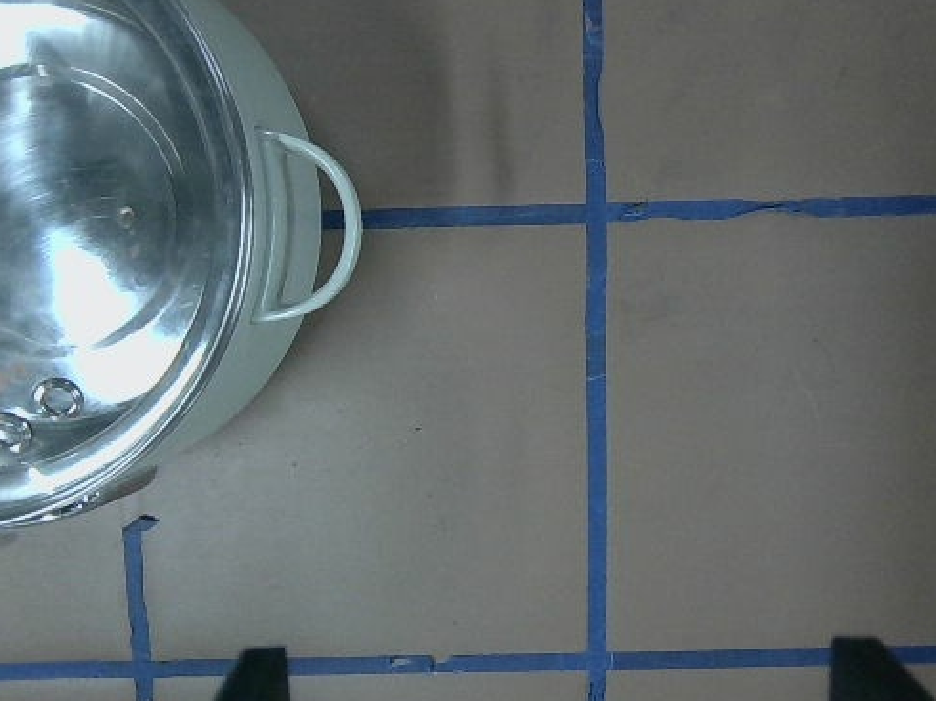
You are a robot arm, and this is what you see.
Which way, right or left in the camera's view, would the lid located at (60,193) move if kicked on the side turned away from the pot handle located at (295,146)?
Answer: Right
If I poke the left side of the pot handle located at (295,146), as seen in the image, does it move closer to the lid located at (60,193)?
Answer: No
